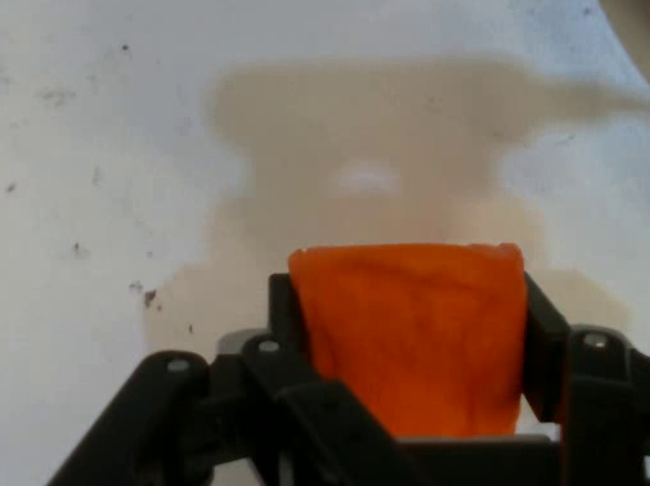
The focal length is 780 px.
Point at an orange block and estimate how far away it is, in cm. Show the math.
Location: (409, 334)
Opposite edges: (308, 340), (523, 340)
Size in pixels = 523 - 308 = 215 px
True size: about 4.3 cm
Distance = focal length * true size / size in pixels = 780 * 4.3 / 215 = 15.6 cm
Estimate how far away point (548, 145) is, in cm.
22.8
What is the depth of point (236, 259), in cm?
25.6
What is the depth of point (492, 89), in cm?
22.9
